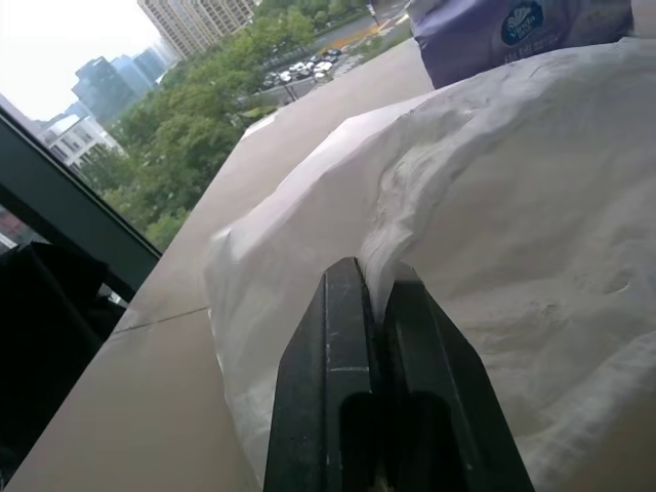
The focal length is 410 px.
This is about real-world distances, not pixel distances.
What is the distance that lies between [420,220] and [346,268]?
0.68 inches

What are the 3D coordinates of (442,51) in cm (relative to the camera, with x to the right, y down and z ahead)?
(7.2, -12.4, 25.5)

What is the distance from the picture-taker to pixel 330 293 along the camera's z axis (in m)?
0.074

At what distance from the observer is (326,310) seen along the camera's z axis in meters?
0.071

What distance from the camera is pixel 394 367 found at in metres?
0.064

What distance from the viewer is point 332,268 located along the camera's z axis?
81 millimetres

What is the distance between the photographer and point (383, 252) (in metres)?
0.079

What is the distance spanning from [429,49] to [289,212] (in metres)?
0.180

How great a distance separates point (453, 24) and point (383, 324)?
239 millimetres

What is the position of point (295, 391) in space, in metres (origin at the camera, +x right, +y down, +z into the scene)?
(-0.005, 0.022, 0.062)

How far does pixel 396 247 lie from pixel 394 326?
1.7 cm

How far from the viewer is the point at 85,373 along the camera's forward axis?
0.372 m

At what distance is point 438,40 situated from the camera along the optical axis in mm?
251

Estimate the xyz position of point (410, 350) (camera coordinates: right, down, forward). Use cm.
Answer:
(1.3, 1.6, 6.4)

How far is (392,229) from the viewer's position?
0.269 ft

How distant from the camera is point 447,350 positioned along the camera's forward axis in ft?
0.213
